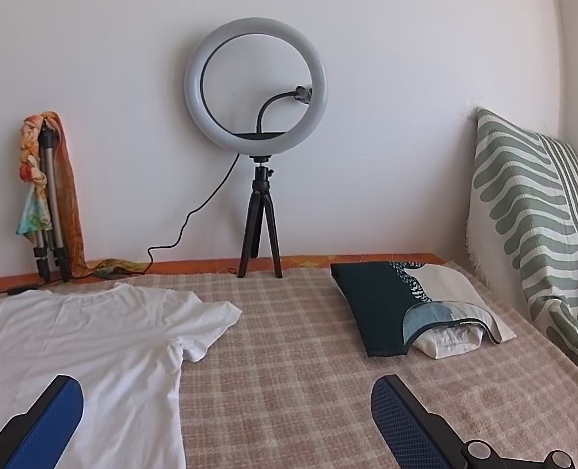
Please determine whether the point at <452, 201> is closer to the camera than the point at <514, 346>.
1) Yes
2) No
2) No
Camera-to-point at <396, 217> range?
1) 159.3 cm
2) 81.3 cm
2) 81.3 cm
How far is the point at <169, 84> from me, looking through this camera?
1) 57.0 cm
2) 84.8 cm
1) 57.0 cm
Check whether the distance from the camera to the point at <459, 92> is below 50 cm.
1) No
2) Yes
1) No
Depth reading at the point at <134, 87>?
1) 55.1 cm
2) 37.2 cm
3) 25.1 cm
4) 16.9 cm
1) 55.1 cm
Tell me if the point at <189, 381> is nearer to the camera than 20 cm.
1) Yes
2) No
2) No
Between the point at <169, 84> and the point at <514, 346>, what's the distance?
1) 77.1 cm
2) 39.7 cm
1) 77.1 cm
